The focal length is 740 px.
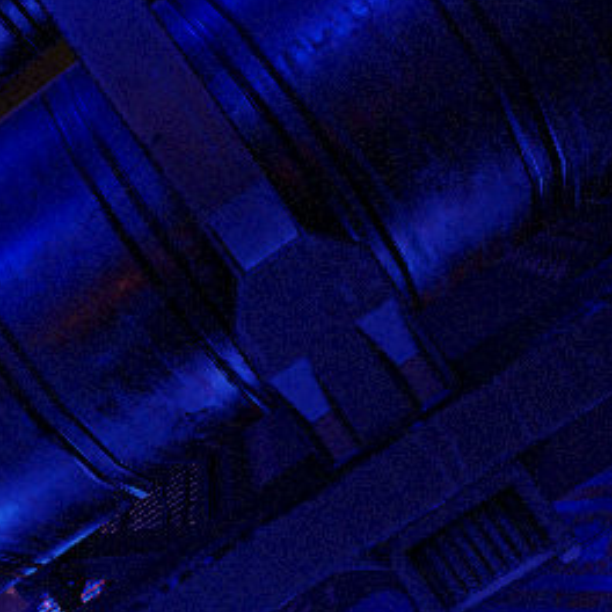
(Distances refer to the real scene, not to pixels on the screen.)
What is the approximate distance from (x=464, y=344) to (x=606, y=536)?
2794mm

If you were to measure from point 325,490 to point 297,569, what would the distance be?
206 mm

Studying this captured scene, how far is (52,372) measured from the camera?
1.93 m

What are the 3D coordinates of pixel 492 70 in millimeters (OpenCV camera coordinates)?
(450, -600, 1959)

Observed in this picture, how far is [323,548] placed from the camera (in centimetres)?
183

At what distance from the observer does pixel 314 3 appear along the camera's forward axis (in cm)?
194

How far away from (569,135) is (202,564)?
1456 mm

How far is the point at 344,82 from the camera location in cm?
191

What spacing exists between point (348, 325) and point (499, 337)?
41cm

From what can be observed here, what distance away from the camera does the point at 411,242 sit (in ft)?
6.90

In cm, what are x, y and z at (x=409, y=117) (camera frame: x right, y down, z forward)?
(25, -49, 195)

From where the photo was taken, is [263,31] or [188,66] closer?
[188,66]

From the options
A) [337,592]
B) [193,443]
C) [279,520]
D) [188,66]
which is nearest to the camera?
[188,66]

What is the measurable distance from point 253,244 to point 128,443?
0.80 meters

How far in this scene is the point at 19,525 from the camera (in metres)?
2.11

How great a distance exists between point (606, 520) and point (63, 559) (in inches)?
94.5

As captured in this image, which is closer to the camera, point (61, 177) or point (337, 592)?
point (61, 177)

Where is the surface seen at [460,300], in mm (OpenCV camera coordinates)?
(1335, -80, 7225)

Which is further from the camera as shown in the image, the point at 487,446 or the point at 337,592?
the point at 337,592

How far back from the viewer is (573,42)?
6.48 ft

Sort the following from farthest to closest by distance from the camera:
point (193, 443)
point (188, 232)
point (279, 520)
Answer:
point (193, 443) → point (188, 232) → point (279, 520)

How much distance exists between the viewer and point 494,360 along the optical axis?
1.86 metres

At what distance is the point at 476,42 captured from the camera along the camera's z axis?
1.94 m
